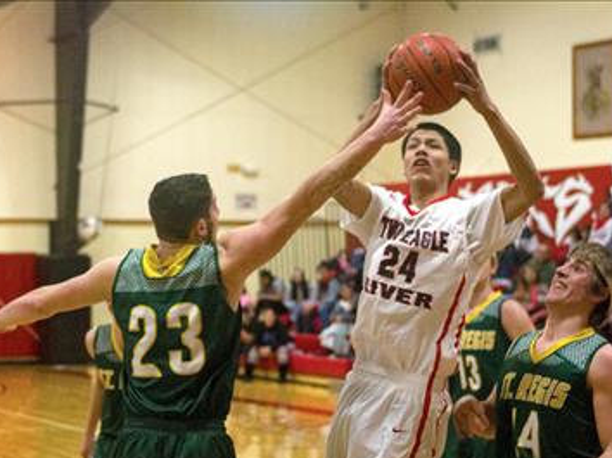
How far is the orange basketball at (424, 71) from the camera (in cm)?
460.2
